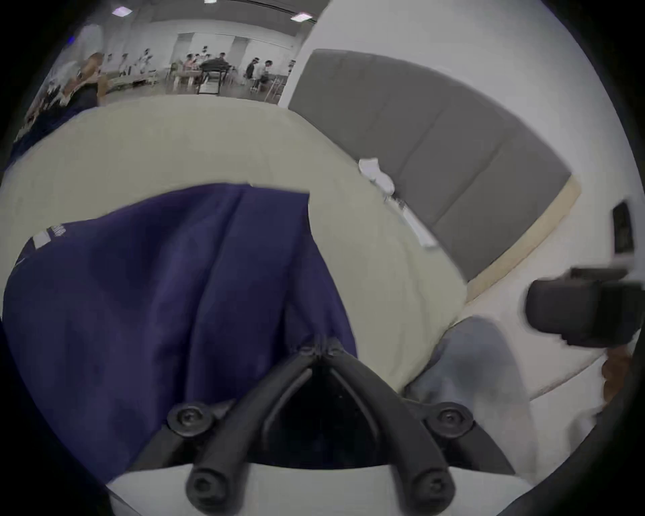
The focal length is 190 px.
> What's the z-distance of the spot at (x=298, y=99) from the camera? Measure in centimetres. Use a full sentence.
The scene depth at the spot at (x=298, y=99) is 71.7 cm.
> farther from camera: the spot at (x=462, y=252) or the spot at (x=407, y=300)? Use a full sentence.
Comparing the spot at (x=462, y=252) with the spot at (x=407, y=300), the object at greater depth is the spot at (x=462, y=252).
> Please estimate how far the spot at (x=366, y=137) lies from the spot at (x=273, y=134). Measure in centimetres. Use a full sentence.
The distance of the spot at (x=366, y=137) from the spot at (x=273, y=134) is about 27.7 cm.
> Tell which is farther away: the spot at (x=366, y=137) or the spot at (x=273, y=134). Use a full sentence.
Between the spot at (x=366, y=137) and the spot at (x=273, y=134), the more distant from the lens is the spot at (x=366, y=137).
